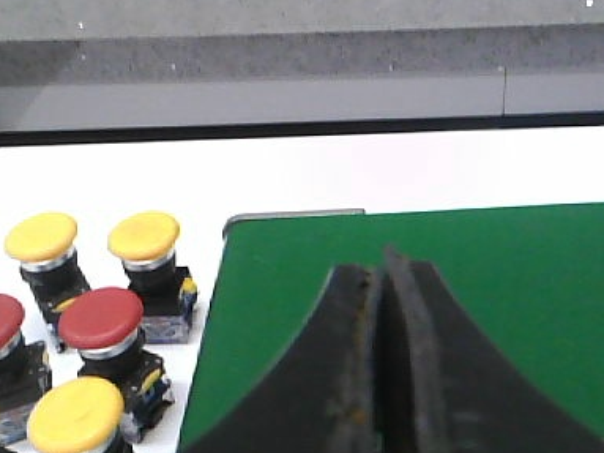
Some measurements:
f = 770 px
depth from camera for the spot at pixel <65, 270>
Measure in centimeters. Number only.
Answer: 45.2
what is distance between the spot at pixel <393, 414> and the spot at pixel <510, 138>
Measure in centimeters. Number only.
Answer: 51.2
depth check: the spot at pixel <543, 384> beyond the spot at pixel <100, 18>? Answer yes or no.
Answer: no
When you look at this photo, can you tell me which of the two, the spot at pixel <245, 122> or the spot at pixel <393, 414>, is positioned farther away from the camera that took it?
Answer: spot at pixel <245, 122>
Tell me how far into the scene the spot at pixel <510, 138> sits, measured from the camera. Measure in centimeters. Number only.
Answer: 59.3
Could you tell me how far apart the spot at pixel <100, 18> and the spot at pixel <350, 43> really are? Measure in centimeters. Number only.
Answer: 20.0
